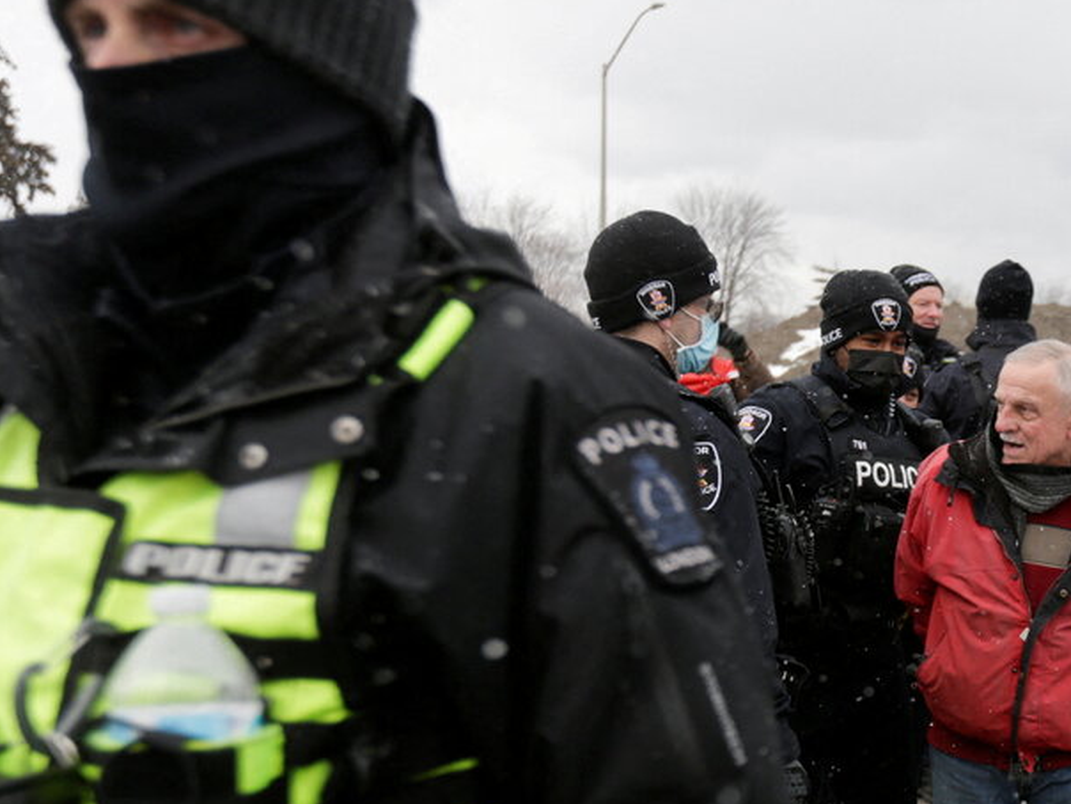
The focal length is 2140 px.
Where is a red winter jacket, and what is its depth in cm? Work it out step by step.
Location: (1018, 645)
Opposite edges: (988, 437), (1039, 769)
Span in the image = sqrt((1039 - 988)^2 + (769 - 437)^2) = 336 px
Real span ≈ 61.2 cm
Distance = focal length * real span / span in the image = 2140 * 61.2 / 336 = 389.8 cm
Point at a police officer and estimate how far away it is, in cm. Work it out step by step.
Location: (685, 339)
Opposite edges: (633, 217), (802, 797)
Span in the image = sqrt((802 - 633)^2 + (797 - 217)^2) = 604 px
Real span ≈ 105.9 cm
Distance = focal length * real span / span in the image = 2140 * 105.9 / 604 = 375.2 cm
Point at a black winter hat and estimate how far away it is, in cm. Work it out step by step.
Location: (648, 270)
Opposite edges: (591, 291), (704, 247)
Span in the image = sqrt((704 - 591)^2 + (291 - 247)^2) = 121 px
Real span ≈ 21.4 cm
Distance = focal length * real span / span in the image = 2140 * 21.4 / 121 = 378.5 cm
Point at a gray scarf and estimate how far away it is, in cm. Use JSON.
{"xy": [1057, 480], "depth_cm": 394.1}
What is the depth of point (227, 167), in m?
2.197
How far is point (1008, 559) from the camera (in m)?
3.904
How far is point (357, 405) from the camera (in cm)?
210.8
